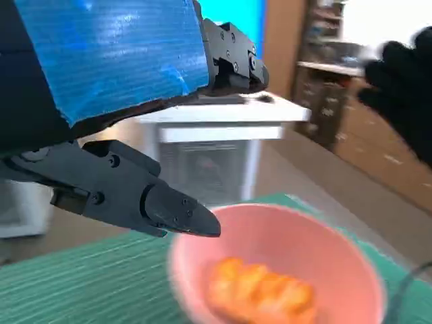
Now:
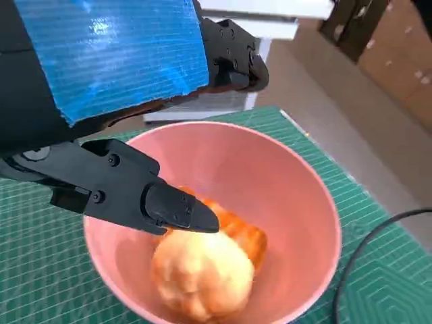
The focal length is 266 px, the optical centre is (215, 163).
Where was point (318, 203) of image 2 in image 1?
[350, 256]
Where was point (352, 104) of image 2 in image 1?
[340, 188]
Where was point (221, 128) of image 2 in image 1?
[257, 208]
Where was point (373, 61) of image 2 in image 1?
[348, 149]
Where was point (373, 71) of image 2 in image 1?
[351, 158]
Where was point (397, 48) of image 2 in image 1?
[365, 138]
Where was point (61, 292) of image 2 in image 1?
out of view
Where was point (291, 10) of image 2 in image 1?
[275, 117]
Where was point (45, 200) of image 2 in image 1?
[110, 285]
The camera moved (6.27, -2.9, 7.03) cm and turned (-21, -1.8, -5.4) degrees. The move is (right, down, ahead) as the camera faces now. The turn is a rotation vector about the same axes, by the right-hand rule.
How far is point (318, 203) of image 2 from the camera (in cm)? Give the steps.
Match in image 1: (350, 256)
Lens distortion: small
With the camera's turn undone = (350, 256) rotated by (21, 1.8, 5.4) degrees = (347, 168)
Disparity in y = 168 − 203 = -35 px
Pixels from centre = 168 − 163 = 5 px
Depth = (focal length × move down − pixels from centre × move ahead) ÷ disparity = (266 × (-2.9) − 5 × 7.03) ÷ (-35) = (-771.4 − 35.15) ÷ (-35) = -806.55 ÷ (-35) = 23.0 cm
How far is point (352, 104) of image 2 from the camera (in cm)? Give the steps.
Match in image 1: (340, 188)
Lens distortion: small
With the camera's turn undone = (340, 188) rotated by (21, 1.8, 5.4) degrees = (355, 101)
Disparity in x = 355 − 352 = 3 px, too small to triangulate
Depth by eye ≈ 199.2 cm
